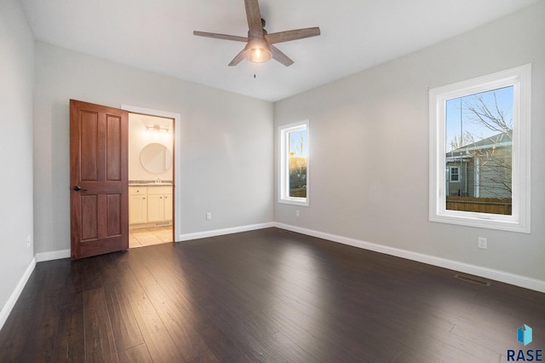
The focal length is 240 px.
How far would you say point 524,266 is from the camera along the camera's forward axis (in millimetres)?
2488

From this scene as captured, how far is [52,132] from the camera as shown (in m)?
3.24

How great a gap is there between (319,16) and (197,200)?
3.49 meters

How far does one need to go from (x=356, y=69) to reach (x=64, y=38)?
13.6 feet

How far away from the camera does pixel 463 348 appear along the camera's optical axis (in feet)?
5.19

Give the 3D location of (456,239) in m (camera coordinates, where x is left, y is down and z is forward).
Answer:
(-2.29, 0.73, 2.96)

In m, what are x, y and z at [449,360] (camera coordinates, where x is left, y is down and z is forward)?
(-1.10, 1.11, 1.47)

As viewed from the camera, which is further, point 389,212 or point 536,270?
point 389,212

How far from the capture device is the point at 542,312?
202cm

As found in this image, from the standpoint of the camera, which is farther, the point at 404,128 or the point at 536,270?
the point at 404,128

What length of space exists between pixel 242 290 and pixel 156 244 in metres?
2.44

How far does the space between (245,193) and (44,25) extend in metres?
3.81

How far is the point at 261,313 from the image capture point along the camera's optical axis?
78.5 inches

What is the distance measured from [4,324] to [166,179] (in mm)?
4700

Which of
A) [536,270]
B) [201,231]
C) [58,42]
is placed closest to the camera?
[536,270]

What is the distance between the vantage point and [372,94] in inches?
149

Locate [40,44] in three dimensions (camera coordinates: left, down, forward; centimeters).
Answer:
(308, -181, 315)

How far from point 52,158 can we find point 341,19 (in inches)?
161

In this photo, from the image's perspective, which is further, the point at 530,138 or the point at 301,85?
the point at 301,85

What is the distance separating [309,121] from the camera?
4824mm

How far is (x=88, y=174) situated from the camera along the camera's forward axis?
11.1ft

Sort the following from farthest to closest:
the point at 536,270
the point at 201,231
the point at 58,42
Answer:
the point at 201,231, the point at 58,42, the point at 536,270

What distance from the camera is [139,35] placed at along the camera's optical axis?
2.97 metres
